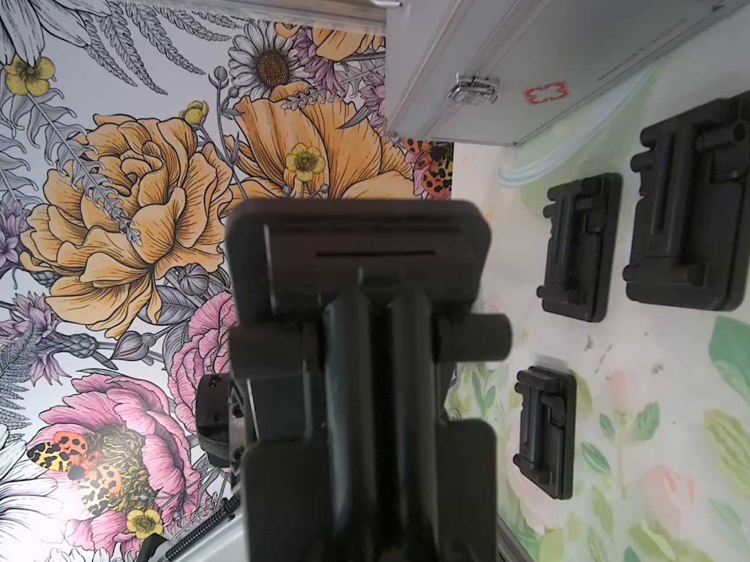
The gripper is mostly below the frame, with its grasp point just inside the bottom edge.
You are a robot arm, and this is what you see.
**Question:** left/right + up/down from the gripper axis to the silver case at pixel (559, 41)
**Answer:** 0.117 m right, 0.132 m up

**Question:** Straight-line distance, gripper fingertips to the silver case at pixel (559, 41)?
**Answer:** around 0.311 m

